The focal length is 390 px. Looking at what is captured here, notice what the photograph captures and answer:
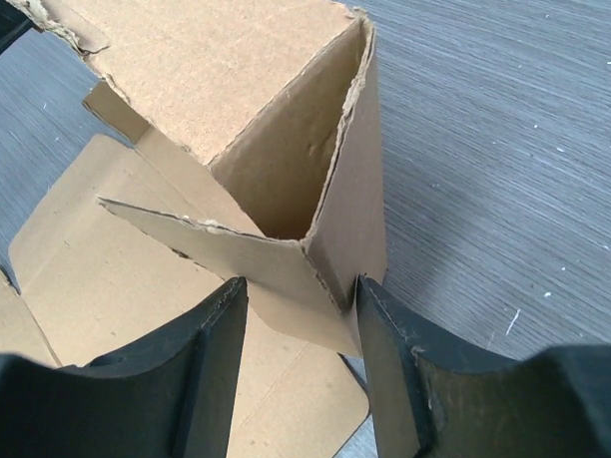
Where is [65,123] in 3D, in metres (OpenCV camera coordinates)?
(-0.259, -0.114, 0.420)

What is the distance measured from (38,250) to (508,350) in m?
0.42

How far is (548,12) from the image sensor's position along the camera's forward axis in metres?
0.27

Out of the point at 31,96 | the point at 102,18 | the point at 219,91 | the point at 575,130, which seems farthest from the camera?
the point at 31,96

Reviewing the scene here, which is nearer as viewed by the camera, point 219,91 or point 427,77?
point 219,91

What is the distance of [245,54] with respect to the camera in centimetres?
10.6

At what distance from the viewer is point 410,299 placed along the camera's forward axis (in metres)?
0.25

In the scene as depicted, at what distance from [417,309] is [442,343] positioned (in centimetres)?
17.1

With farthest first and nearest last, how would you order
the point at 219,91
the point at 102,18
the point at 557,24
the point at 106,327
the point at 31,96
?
the point at 31,96 > the point at 106,327 > the point at 557,24 > the point at 102,18 > the point at 219,91

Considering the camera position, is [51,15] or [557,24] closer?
[51,15]

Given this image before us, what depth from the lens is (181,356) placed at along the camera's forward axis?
2.96 inches

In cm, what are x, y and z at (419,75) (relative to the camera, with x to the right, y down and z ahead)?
(8.4, -11.3, 28.9)

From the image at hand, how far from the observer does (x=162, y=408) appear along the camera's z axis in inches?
2.46

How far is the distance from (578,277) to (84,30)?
10.35 inches

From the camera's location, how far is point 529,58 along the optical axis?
0.26 m

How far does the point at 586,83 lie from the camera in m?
0.25

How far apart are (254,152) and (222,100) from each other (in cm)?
1.6

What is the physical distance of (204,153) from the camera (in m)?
0.09

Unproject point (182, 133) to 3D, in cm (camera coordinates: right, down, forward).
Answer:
(-3.1, -2.4, 9.7)

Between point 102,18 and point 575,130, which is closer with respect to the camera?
point 102,18

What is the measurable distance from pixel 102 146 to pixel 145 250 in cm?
13.3

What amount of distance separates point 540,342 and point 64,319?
1.220 ft

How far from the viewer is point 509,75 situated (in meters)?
0.27
